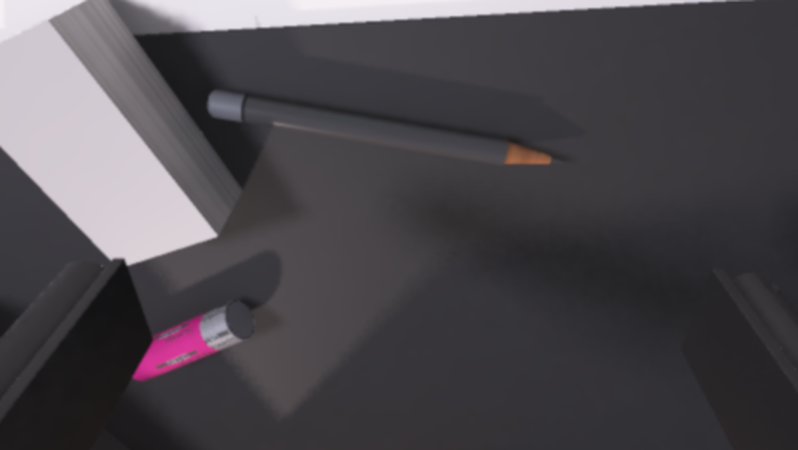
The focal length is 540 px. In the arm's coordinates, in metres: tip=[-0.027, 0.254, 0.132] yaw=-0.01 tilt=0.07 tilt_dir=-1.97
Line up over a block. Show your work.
Block: pixel (98, 132)
Going straight down, the gripper lands at: (427, 152)
Offset right in the image ~ -0.079 m
Offset up in the image ~ 0.012 m
Image right, in the arm's axes = (cos(yaw), sin(yaw)) = (cos(-0.01), sin(-0.01)) = (1.000, -0.010)
Image up, in the arm's axes = (-sin(yaw), cos(yaw)) = (0.010, 1.000)
Move = offset right * image right + offset up * image up = -0.079 * (1.000, -0.010) + 0.012 * (0.010, 1.000) = (-0.079, 0.013) m
Goal = tip + move = (-0.027, 0.254) + (-0.079, 0.013) = (-0.106, 0.267) m
Distance to move = sqrt((-0.079)**2 + 0.013**2) = 0.080 m
Already lined up (within 0.02 m)? 0.080 >= 0.02, so no
